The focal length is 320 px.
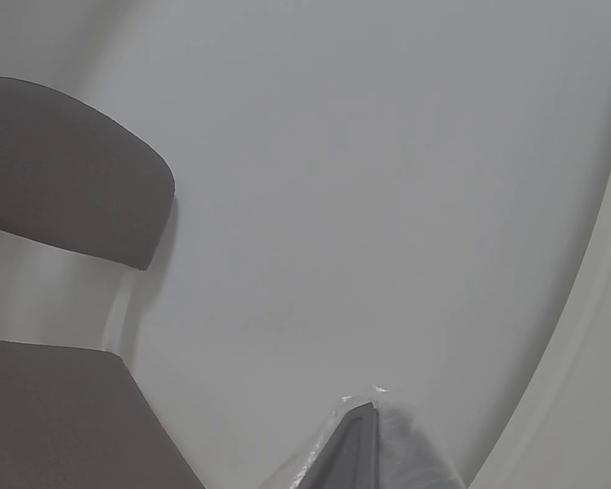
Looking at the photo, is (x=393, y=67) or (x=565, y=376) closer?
(x=565, y=376)

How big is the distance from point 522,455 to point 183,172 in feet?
2.563

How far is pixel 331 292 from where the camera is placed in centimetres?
62.6

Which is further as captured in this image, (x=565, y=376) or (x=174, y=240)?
(x=174, y=240)

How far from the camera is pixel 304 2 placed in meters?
0.555

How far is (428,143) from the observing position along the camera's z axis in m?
0.604

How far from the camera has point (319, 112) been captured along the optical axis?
583mm

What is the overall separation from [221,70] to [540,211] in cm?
77.6

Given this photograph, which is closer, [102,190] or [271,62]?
[102,190]

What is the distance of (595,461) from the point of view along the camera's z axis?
268mm

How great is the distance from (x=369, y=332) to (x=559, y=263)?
542 mm

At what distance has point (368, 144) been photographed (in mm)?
596

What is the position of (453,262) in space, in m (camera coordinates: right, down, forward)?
(0.318, 0.040, 0.637)

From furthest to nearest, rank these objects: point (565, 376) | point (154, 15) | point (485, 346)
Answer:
point (485, 346), point (154, 15), point (565, 376)

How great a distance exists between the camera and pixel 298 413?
654mm

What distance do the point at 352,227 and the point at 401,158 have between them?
0.562 feet

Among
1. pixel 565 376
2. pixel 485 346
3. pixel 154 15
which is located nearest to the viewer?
pixel 565 376

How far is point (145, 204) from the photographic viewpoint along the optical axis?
51.5 cm

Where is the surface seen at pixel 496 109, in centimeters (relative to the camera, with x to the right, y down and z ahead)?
(42.1, -31.5, 60.5)

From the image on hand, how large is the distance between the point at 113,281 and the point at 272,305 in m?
0.307

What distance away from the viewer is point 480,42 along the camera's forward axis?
58.5cm

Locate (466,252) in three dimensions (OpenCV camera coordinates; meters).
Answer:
(0.350, 0.017, 0.637)

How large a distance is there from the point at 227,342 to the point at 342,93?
0.536 meters
